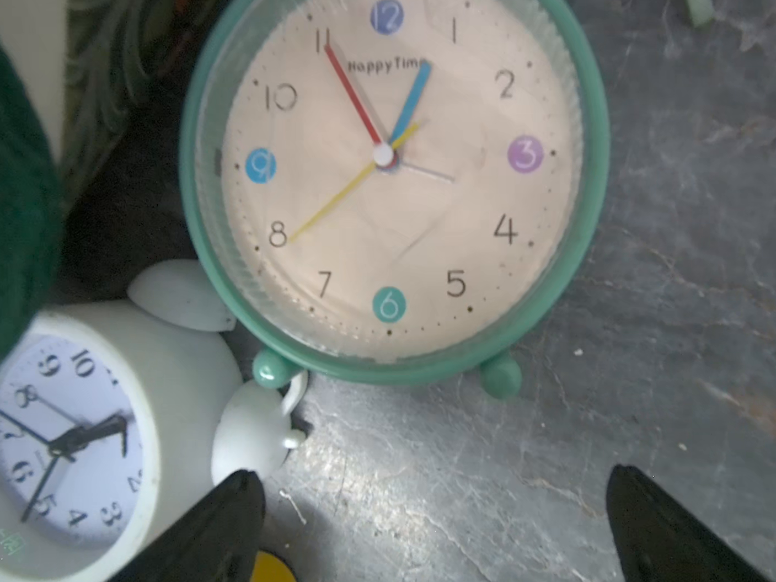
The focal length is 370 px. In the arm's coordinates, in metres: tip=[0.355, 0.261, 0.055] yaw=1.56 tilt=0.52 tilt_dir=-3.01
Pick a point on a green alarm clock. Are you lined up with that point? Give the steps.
Green alarm clock: pixel (395, 131)
Where the gripper would land: (446, 426)
Error right in the image ≈ -0.013 m
Error up in the image ≈ 0.093 m
Image right, in the arm's axes = (cos(yaw), sin(yaw)) = (cos(1.56), sin(1.56)) = (0.011, 1.000)
Image up, in the arm's axes = (-sin(yaw), cos(yaw)) = (-1.000, 0.011)
Move = error right * image right + error up * image up = -0.013 * (0.011, 1.000) + 0.093 * (-1.000, 0.011) = (-0.093, -0.012) m
New position = tip + move = (0.355, 0.261) + (-0.093, -0.012) = (0.262, 0.249) m
Distance to move = sqrt((-0.093)^2 + (-0.012)^2) = 0.094 m
Lined up (within 0.02 m)? 0.094 >= 0.02, so no
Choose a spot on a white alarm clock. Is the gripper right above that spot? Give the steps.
White alarm clock: pixel (68, 464)
Where the gripper would land: (446, 426)
Error right in the image ≈ -0.124 m
Error up in the image ≈ -0.006 m
Image right, in the arm's axes = (cos(yaw), sin(yaw)) = (cos(1.56), sin(1.56)) = (0.011, 1.000)
Image up, in the arm's axes = (-sin(yaw), cos(yaw)) = (-1.000, 0.011)
Move = error right * image right + error up * image up = -0.124 * (0.011, 1.000) + (-0.006) * (-1.000, 0.011) = (0.005, -0.124) m
New position = tip + move = (0.355, 0.261) + (0.005, -0.124) = (0.360, 0.137) m
Distance to move = sqrt(0.005^2 + (-0.124)^2) = 0.124 m
Lined up (within 0.02 m)? 0.124 >= 0.02, so no
